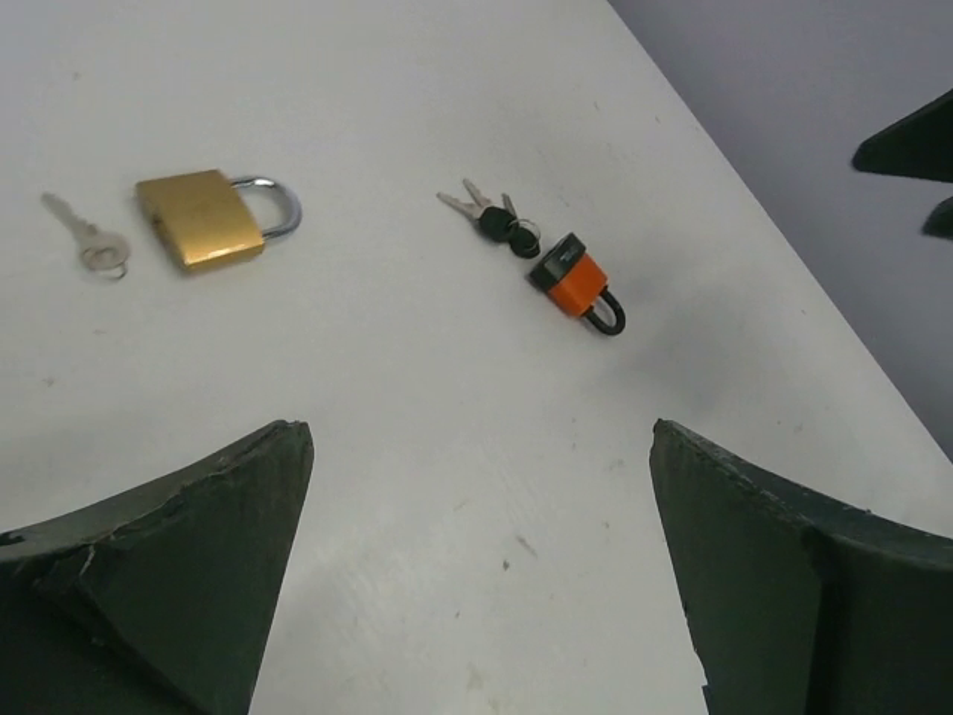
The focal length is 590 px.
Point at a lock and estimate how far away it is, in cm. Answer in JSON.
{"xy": [197, 212], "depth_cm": 26.8}
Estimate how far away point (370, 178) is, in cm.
35.4
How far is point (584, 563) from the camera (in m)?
0.309
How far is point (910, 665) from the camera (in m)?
0.059
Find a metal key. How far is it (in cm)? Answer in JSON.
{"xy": [104, 249], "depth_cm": 25.6}
